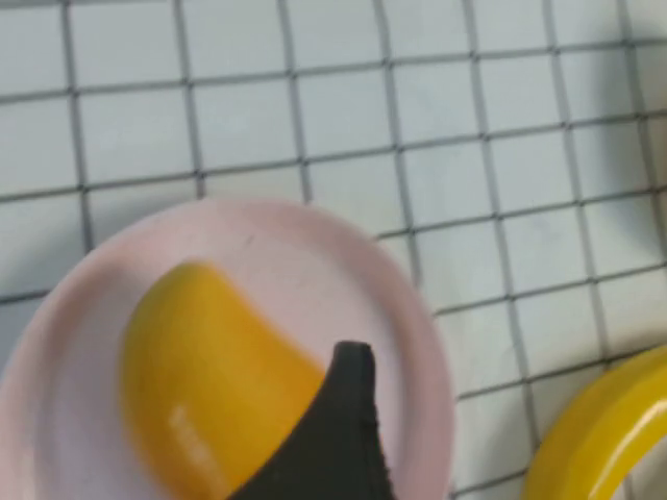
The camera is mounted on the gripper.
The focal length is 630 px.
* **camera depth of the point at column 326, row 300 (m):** 0.293
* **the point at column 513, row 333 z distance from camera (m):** 0.313
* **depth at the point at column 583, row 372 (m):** 0.319
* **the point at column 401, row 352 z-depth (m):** 0.297
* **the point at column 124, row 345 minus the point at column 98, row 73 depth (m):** -0.046
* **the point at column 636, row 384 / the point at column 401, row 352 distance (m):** 0.110
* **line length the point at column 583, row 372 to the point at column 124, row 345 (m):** 0.221
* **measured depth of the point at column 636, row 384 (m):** 0.297
